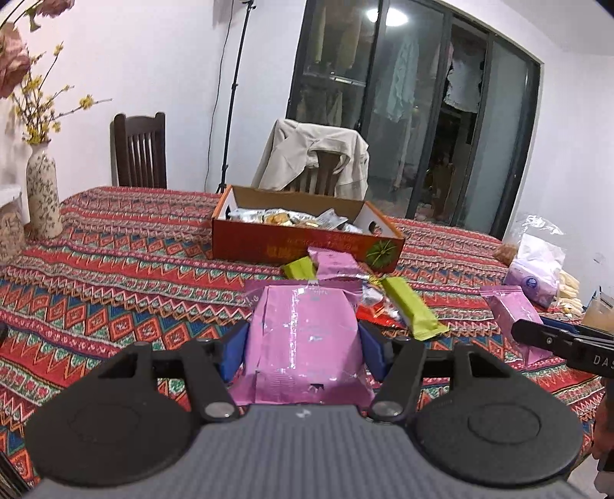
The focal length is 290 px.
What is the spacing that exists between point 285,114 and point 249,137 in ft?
1.027

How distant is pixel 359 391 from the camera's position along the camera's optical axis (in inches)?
4.41

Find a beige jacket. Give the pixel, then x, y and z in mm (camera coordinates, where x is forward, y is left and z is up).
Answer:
[311,157], at (1378, -33, 488)

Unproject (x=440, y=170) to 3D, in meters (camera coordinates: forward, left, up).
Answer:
(3.552, -1.891, 1.189)

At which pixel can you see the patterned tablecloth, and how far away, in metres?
[115,276], 0.353 metres

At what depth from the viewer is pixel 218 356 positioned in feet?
0.307

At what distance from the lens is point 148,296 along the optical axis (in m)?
0.337

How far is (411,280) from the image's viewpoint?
49.8 cm

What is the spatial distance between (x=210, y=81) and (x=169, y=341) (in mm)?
1756

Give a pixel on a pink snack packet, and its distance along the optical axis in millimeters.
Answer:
(307,338), 129 millimeters

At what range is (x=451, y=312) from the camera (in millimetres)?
421

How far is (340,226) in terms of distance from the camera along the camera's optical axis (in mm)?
619

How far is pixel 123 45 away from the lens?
614 millimetres

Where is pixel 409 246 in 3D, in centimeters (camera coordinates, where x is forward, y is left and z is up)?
(65.8, -25.2, 2.3)

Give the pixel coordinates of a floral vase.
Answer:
[43, 192]

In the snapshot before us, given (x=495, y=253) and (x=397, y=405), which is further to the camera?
(x=495, y=253)

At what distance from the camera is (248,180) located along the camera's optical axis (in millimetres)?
1964

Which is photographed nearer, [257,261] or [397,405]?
[397,405]

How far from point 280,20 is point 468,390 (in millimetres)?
2217

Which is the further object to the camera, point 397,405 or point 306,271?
point 306,271

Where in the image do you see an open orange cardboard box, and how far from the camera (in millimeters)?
(307, 242), 461 millimeters

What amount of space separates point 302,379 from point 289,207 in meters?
0.577
